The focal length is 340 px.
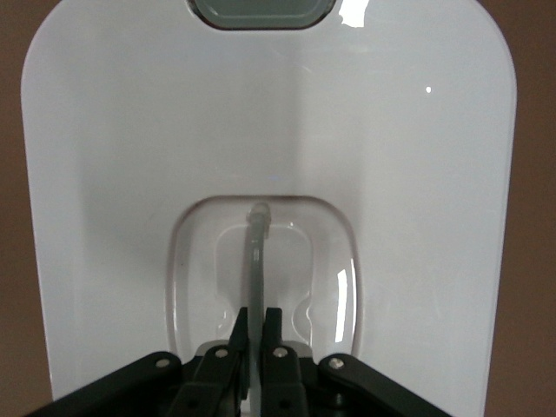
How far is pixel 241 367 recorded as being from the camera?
0.12m

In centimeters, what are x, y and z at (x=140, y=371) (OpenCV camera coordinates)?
(-4.5, 5.1, 10.6)

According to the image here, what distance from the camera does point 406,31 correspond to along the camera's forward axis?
168 millimetres

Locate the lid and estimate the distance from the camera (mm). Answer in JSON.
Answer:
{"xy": [113, 173], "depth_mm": 188}

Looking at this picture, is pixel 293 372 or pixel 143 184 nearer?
pixel 293 372

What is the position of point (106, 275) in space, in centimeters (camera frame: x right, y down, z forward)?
(-10.0, 3.7, 19.2)

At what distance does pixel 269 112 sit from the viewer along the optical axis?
0.18 m

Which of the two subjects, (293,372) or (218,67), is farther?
(218,67)

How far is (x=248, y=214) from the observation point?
189 mm

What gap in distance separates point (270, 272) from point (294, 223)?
31 mm

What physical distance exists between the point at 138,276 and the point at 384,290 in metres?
0.14

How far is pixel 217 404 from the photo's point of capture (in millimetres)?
87

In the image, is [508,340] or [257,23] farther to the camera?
[508,340]

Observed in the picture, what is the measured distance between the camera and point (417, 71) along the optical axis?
0.570 feet

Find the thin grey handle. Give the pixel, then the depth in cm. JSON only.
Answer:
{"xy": [255, 261], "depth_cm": 17.2}

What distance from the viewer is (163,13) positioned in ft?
0.55

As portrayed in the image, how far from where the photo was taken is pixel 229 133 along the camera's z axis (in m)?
0.18

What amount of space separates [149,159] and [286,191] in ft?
0.26

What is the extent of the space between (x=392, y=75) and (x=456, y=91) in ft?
0.11
